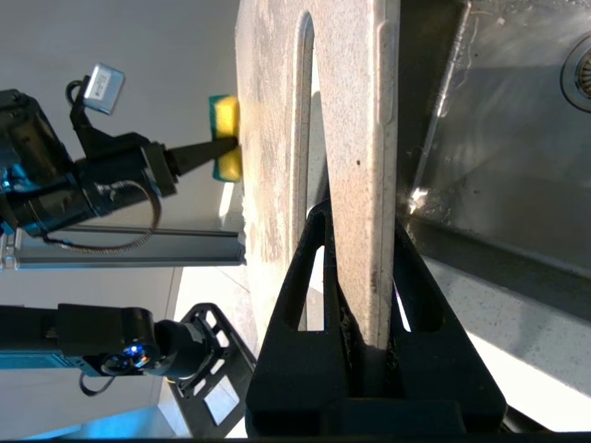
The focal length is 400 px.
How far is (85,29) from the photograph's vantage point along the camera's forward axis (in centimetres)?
51.4

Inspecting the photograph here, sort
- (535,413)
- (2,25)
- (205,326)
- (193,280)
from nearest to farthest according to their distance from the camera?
1. (535,413)
2. (2,25)
3. (205,326)
4. (193,280)

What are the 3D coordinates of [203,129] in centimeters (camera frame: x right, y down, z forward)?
(-14.9, -15.0, 64.9)

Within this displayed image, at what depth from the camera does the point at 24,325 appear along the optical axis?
1.599ft

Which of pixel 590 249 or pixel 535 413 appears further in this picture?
pixel 590 249

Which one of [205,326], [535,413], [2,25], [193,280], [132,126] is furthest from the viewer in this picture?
[193,280]

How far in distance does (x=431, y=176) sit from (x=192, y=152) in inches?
16.81

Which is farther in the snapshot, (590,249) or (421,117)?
(421,117)

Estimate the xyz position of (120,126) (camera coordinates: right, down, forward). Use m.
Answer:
(-0.254, -0.139, 0.585)

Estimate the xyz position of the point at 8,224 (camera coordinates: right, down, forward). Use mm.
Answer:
(-277, 3, 388)

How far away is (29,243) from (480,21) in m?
0.757

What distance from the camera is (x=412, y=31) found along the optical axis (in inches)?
23.95

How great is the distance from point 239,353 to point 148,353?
0.497 ft

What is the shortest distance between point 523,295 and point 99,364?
52.4 cm

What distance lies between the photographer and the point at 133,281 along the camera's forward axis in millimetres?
2029

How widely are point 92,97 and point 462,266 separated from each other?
417 mm

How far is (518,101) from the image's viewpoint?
22.45 inches

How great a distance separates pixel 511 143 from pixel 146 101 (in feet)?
1.780

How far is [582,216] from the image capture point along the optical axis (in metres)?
0.499

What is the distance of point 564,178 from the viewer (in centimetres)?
51.8

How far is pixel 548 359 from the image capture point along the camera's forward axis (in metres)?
0.339

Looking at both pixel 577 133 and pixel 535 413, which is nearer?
pixel 535 413

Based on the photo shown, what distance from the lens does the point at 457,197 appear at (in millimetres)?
635
